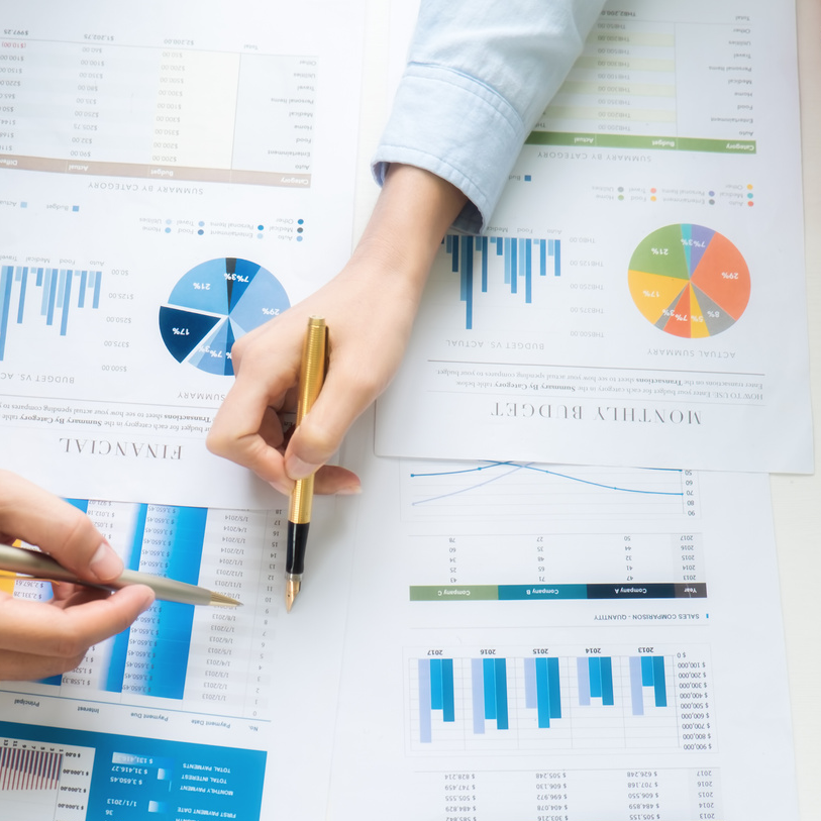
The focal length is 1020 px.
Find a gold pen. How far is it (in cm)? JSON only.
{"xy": [304, 485], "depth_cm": 46.2}
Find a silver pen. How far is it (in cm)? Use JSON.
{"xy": [58, 573], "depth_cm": 43.7}
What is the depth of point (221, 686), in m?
0.468
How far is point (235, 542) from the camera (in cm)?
48.3
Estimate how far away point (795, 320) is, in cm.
50.8
